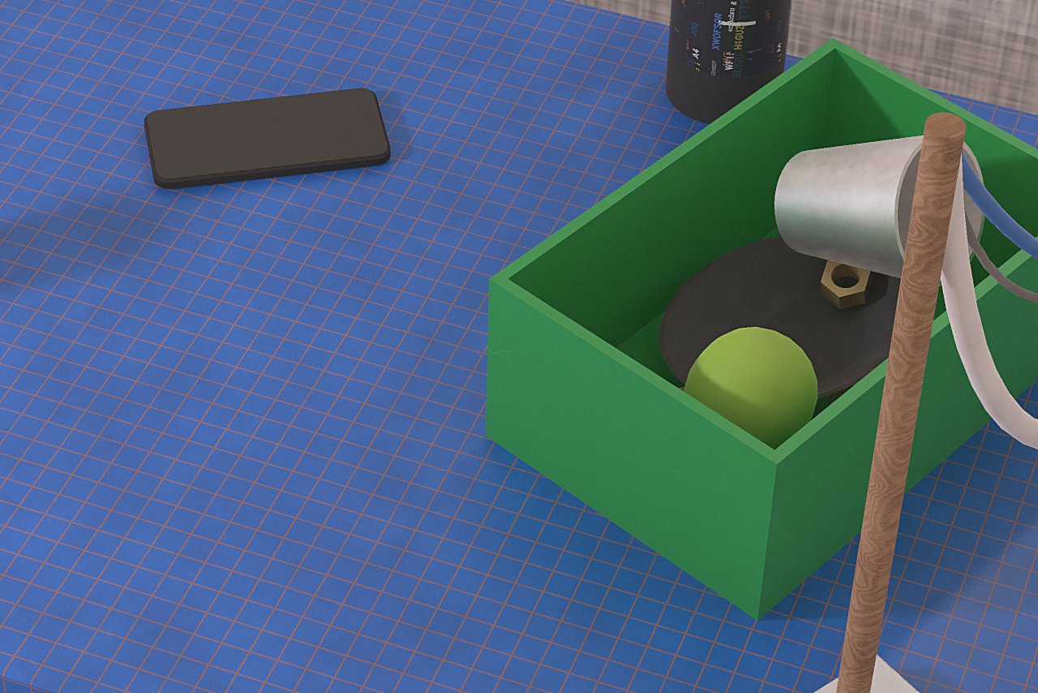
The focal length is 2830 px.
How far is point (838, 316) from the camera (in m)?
1.625
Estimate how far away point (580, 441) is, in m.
1.545
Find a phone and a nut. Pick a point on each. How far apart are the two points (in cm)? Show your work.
Phone: pixel (266, 138), depth ~ 178.5 cm
Nut: pixel (845, 294), depth ~ 160.9 cm
Gap in the image plane ~ 36.0 cm
Depth gap = 178.5 - 160.9 = 17.6 cm
Total distance = sqrt(gap in the image plane**2 + depth gap**2) = sqrt(36.0**2 + 17.6**2) = 40.1 cm
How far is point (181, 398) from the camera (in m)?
1.626
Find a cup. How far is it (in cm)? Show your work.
Pixel: (857, 203)
Edge pixels: (834, 261), (852, 144)
Apparent size = sqrt((852 - 834)**2 + (261 - 144)**2) = 118 px
True size ~ 6.6 cm
Distance from the camera = focal length * true size / apparent size = 2830 * 6.6 / 118 = 158.3 cm
